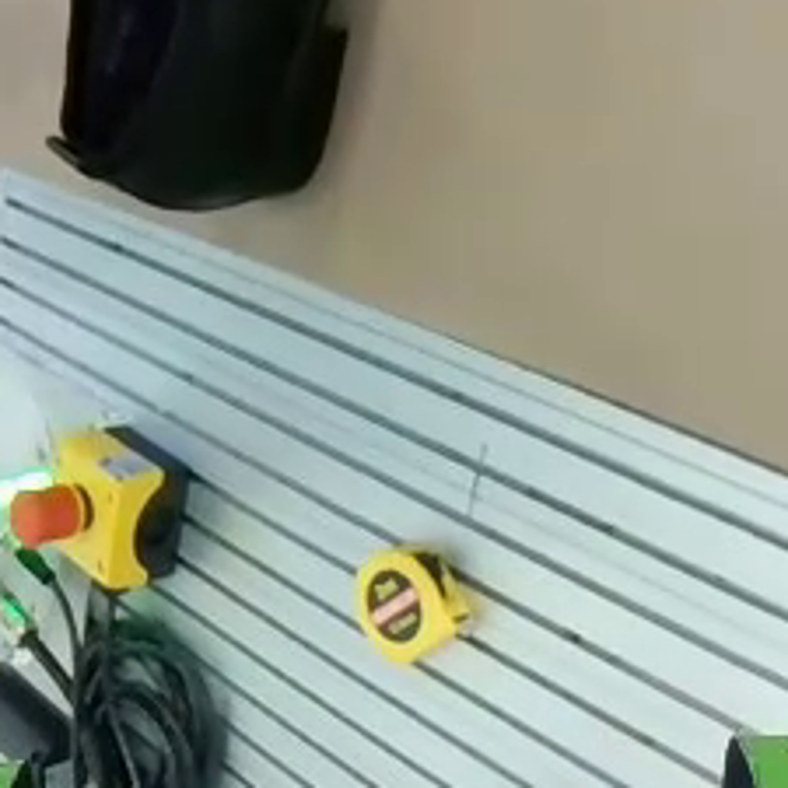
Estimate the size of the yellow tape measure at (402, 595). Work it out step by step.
Real span ≈ 5.6 cm
Edges: (378, 558), (436, 645)
Span in the image = √((436 - 378)² + (645 - 558)²) = 105 px
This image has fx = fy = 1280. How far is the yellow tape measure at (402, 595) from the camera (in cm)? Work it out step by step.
Depth = focal length × real span / span in the image = 1280 × 5.6 / 105 = 68.3 cm
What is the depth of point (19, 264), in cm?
91.2
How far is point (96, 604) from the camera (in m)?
0.854
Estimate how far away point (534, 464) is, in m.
0.615
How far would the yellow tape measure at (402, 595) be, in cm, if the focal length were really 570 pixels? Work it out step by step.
Depth = focal length × real span / span in the image = 570 × 5.6 / 105 = 30.4 cm
